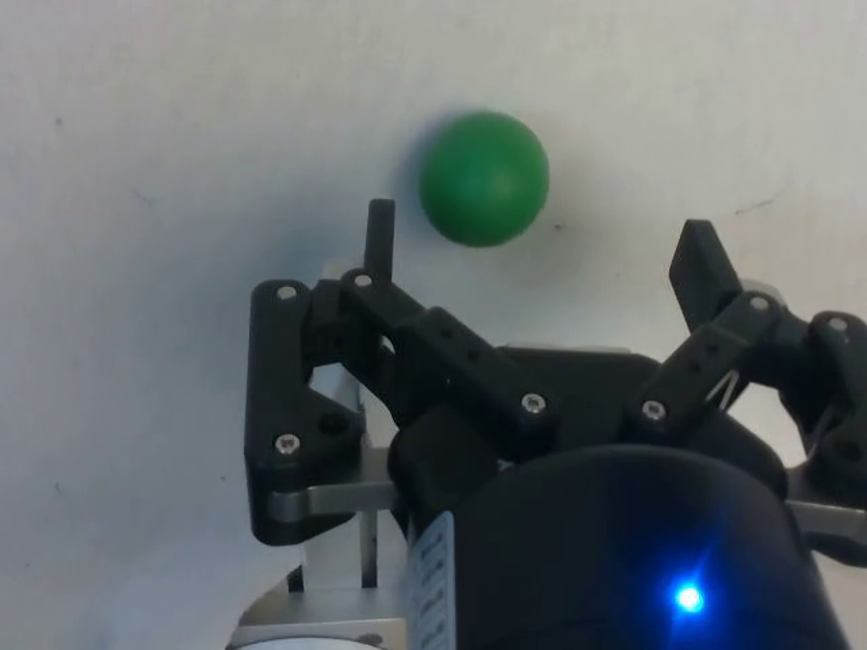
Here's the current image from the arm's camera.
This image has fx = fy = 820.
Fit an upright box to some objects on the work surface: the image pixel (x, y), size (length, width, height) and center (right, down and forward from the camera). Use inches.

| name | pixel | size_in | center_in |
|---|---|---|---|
| green ball | [485, 179] | [1.6, 1.4, 1.6] | [0.6, -2.0, 10.6] |

